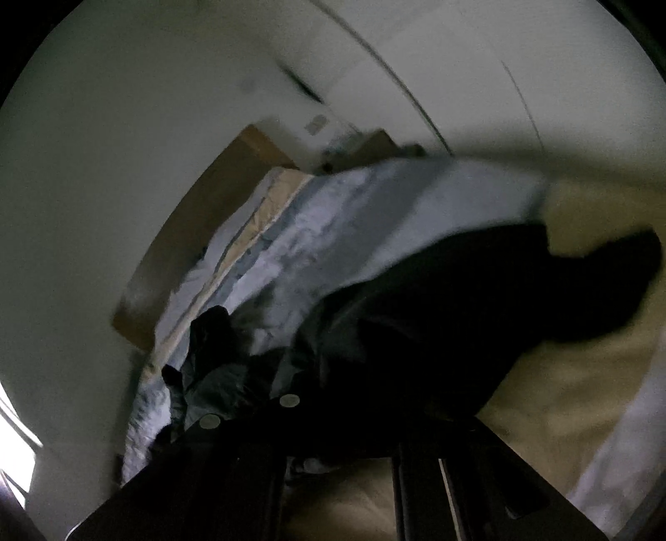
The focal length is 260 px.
Estimate depth: the spot at pixel (356, 127). Measure in meters. No need to be exact. Reply in plain English.
That's 1.6 metres.
is the spot at pixel (411, 117) behind the spot at pixel (209, 162) depth-wise
no
Figure out whether the spot at pixel (167, 308) or the spot at pixel (249, 269) is nearer the camera. Reply in plain English.
The spot at pixel (249, 269) is closer to the camera.
How far apart are the spot at pixel (411, 117) and the spot at pixel (221, 91) in real space, point to point, in meters? No need to be exact. Reply in plain English.
Just about 1.3 metres.
So how far away from us is the spot at pixel (221, 91) in this picture, in meters? No need to be exact. Reply in plain English.
The camera is 1.3 metres from the spot at pixel (221, 91).
Camera distance of the spot at pixel (308, 91), in meters? No need to be exact. Reply in plain English.
About 1.5 metres from the camera.
